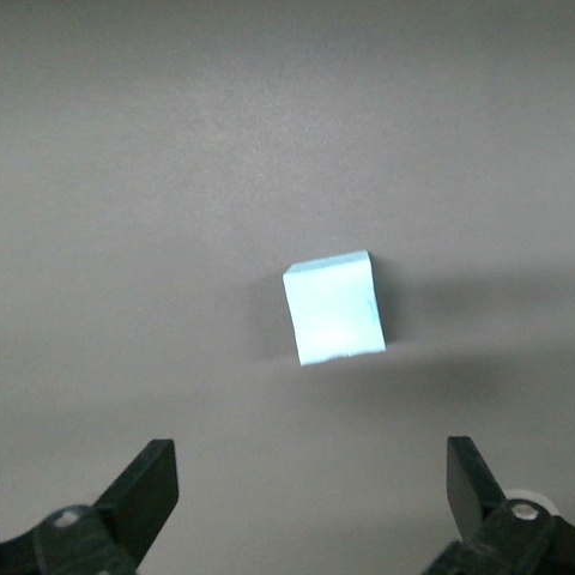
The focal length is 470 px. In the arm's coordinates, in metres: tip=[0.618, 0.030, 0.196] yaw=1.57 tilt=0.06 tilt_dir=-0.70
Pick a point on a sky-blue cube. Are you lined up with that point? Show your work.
Sky-blue cube: at (330, 290)
Going straight down, the gripper lands at: (336, 355)
Error right in the picture ≈ -0.003 m
Error up in the picture ≈ 0.044 m
Picture right, in the arm's axes = (cos(yaw), sin(yaw)) = (cos(1.57), sin(1.57)) = (0.001, 1.000)
Picture up, in the arm's axes = (-sin(yaw), cos(yaw)) = (-1.000, 0.001)
Move = error right × picture right + error up × picture up = -0.003 × (0.001, 1.000) + 0.044 × (-1.000, 0.001) = (-0.044, -0.003) m
Target = tip + move = (0.618, 0.030) + (-0.044, -0.003) = (0.574, 0.027) m
Length of the move = √((-0.044)² + (-0.003)²) = 0.044 m
Lined up (within 0.02 m)? 0.044 ≥ 0.02, so no
